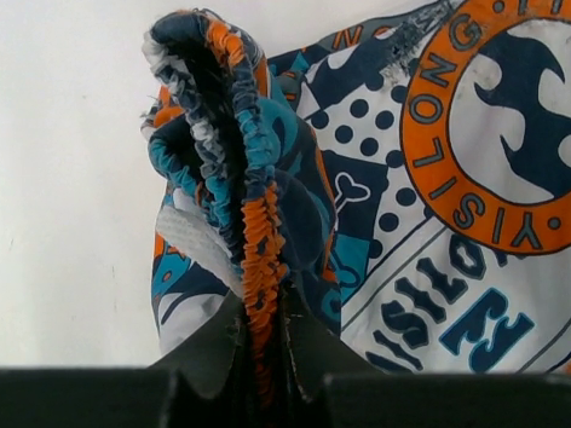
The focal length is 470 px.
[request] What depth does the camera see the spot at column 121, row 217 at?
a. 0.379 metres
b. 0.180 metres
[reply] a.
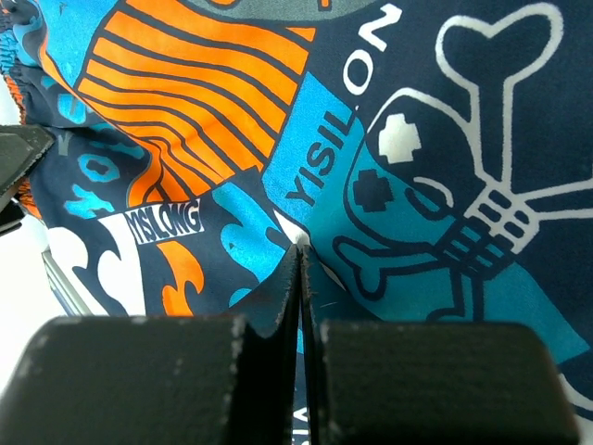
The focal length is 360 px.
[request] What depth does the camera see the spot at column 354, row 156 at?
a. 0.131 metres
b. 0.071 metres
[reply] a.
